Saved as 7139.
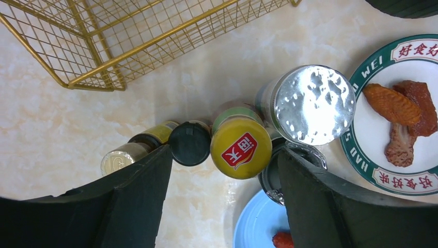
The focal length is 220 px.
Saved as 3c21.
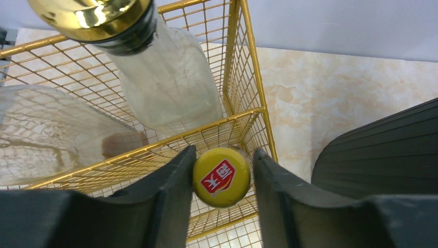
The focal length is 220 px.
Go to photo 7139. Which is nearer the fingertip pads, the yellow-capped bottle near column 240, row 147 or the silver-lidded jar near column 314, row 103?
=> yellow-capped bottle
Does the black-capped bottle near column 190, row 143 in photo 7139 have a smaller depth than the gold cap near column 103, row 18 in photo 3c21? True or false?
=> false
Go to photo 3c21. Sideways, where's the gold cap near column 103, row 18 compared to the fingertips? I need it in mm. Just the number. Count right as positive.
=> -34
